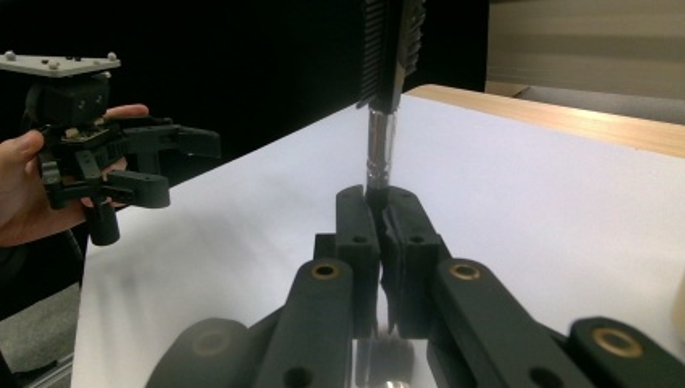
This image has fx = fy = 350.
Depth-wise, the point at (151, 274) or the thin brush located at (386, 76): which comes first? the thin brush located at (386, 76)
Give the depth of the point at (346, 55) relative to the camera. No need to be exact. 0.98m
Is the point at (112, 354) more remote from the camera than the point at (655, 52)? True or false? false
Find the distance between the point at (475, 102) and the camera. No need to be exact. 0.54m
